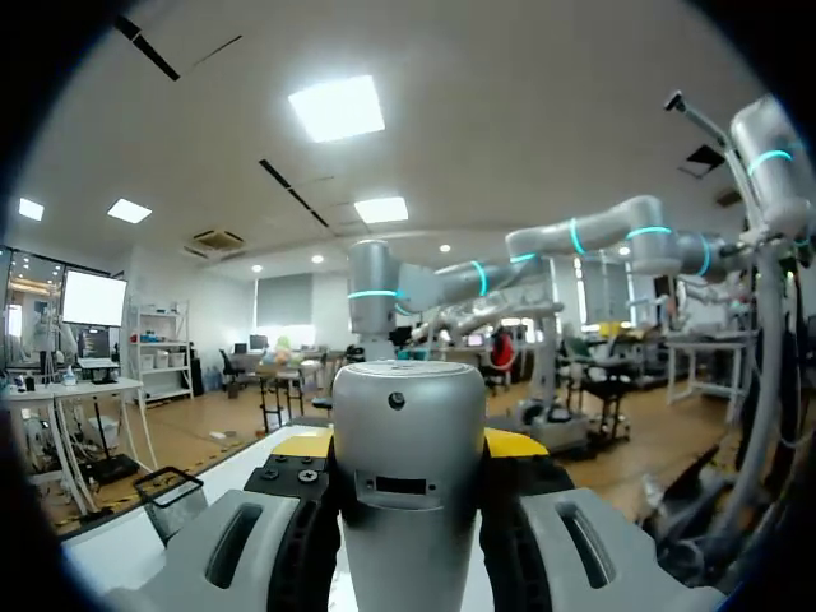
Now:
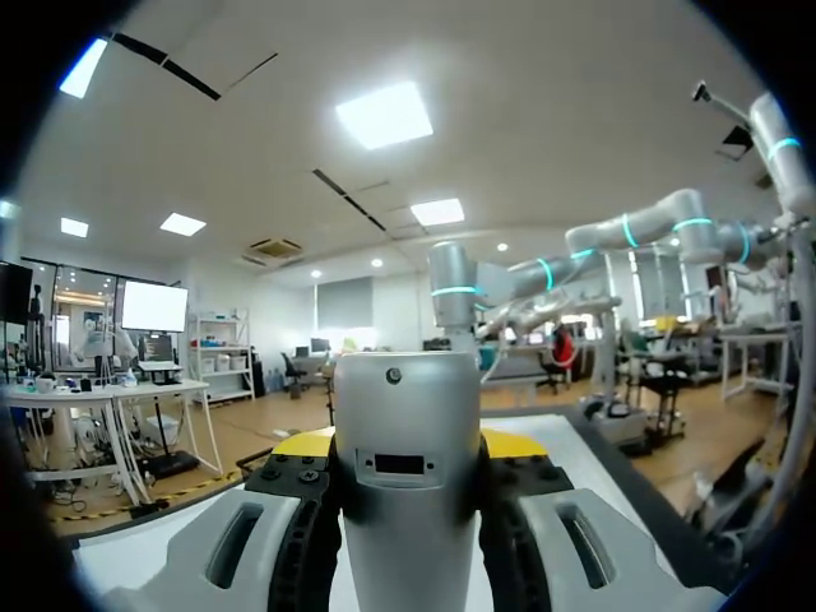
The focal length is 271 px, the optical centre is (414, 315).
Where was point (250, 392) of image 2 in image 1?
[189, 390]
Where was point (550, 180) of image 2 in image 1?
[499, 184]
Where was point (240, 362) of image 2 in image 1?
[179, 359]
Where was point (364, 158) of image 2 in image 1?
[311, 151]
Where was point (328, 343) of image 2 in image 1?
[266, 340]
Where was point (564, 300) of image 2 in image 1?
[503, 304]
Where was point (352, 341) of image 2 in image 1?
[288, 338]
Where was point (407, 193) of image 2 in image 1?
[351, 188]
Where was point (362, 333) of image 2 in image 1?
[301, 331]
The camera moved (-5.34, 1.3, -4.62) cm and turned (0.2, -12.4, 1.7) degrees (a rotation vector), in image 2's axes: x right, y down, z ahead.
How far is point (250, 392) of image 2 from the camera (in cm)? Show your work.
Same point in image 1: (189, 390)
Lens distortion: too large to triangulate
Depth by eye ≈ 409.6 cm
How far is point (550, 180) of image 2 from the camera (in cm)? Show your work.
Same point in image 1: (499, 184)
Lens distortion: too large to triangulate
Depth by eye ≈ 253.2 cm
